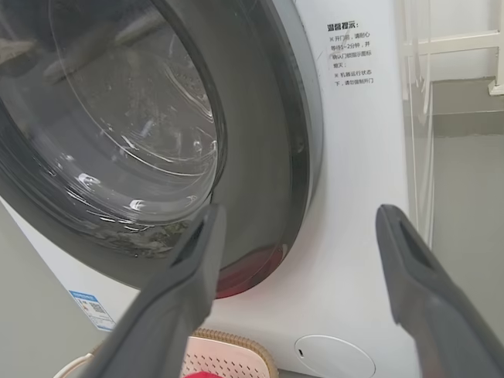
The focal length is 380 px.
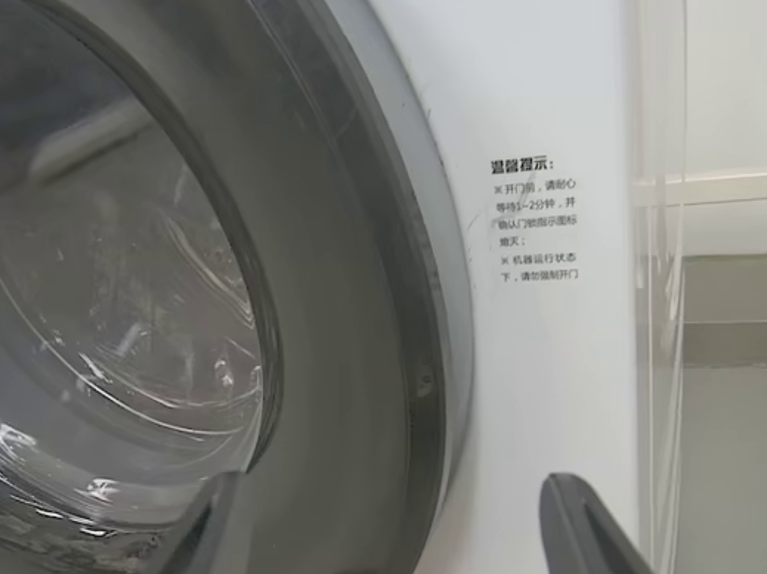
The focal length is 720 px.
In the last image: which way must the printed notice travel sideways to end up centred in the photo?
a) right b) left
b
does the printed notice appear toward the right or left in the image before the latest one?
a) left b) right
b
